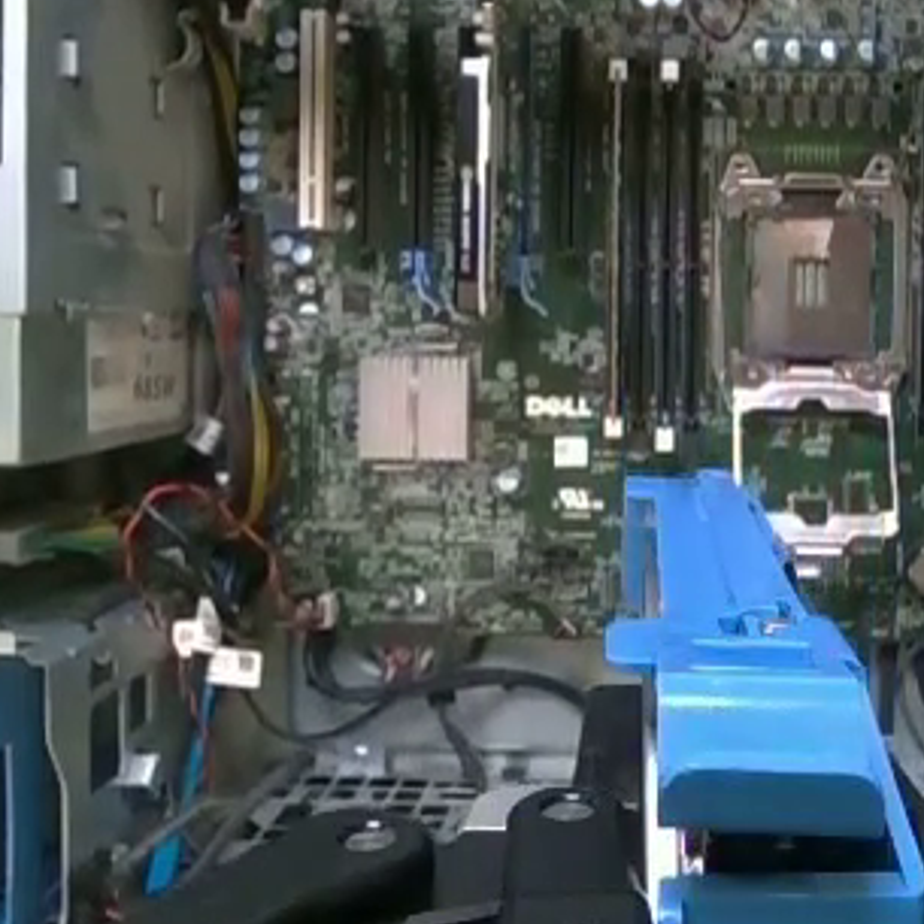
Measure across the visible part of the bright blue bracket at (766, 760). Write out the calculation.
Real span ~ 2.1 cm
Opposite edges: (660, 779), (881, 741)
Apparent span = sqrt((881 - 660)**2 + (779 - 741)**2) = 224 px
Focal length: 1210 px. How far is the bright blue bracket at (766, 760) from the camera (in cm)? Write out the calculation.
Distance = focal length * real span / apparent span = 1210 * 2.1 / 224 = 11.3 cm
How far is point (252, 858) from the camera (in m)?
0.10
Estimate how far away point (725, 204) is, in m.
0.48
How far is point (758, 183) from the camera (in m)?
0.48
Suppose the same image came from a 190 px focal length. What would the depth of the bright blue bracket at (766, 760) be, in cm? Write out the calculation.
Distance = focal length * real span / apparent span = 190 * 2.1 / 224 = 1.8 cm
